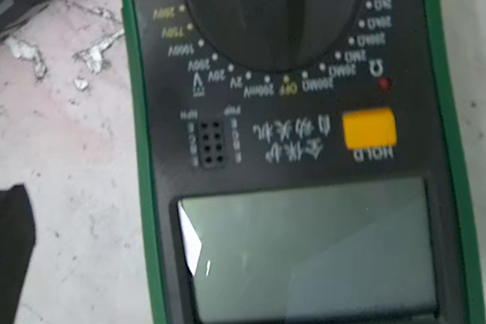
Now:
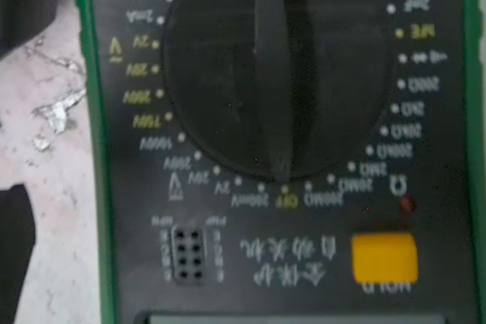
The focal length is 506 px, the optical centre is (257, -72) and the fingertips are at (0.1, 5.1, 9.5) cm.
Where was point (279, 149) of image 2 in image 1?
[279, 45]
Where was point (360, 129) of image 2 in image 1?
[342, 23]
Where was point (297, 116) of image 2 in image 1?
[292, 17]
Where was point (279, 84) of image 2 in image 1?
out of view
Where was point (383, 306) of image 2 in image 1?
[371, 173]
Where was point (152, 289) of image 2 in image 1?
[182, 175]
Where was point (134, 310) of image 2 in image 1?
[168, 195]
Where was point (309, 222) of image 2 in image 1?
[307, 105]
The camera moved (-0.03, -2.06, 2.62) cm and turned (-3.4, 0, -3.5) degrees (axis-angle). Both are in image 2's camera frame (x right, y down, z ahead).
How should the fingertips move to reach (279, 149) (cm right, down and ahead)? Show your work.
Same point in image 1: (279, 45)
Lens distortion: small
Corrected for the turn = (279, 45) rotated by (3.4, 0, 3.5) degrees = (273, 15)
Parallax in y = 15 - 149 = -134 px
Pixels from centre = 15 - (-72) = 87 px
Depth = (focal length * move down - pixels from centre * move ahead) / parallax = (506 * (-2.06) - 87 * 2.62) / (-134) = (-1042.36 - 227.94) / (-134) = -1270.3 / (-134) = 9.5 cm
Right of the camera ≈ 0.4 cm
Down from the camera ≈ 3.9 cm
Offset = (right, down, depth) - fingertips = (0.4, 3.9, 9.5) - (0.1, 5.1, 9.5) = (0.3, -1.2, 0.0) cm
Between the fingers? maybe
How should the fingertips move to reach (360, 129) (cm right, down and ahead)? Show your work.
Same point in image 1: (342, 23)
Lens distortion: small
Corrected for the turn = (342, 23) rotated by (3.4, 0, 3.5) degrees = (336, -3)
Parallax in y = -3 - 129 = -132 px
Pixels from centre = -3 - (-72) = 69 px
Depth = (focal length * move down - pixels from centre * move ahead) / parallax = (506 * (-2.06) - 69 * 2.62) / (-132) = (-1042.36 - 180.78) / (-132) = -1223.14 / (-132) = 9.3 cm
Right of the camera ≈ 1.9 cm
Down from the camera ≈ 3.4 cm
Offset = (right, down, depth) - fingertips = (1.9, 3.4, 9.3) - (0.1, 5.1, 9.5) = (1.8, -1.7, -0.2) cm
Between the fingers? maybe
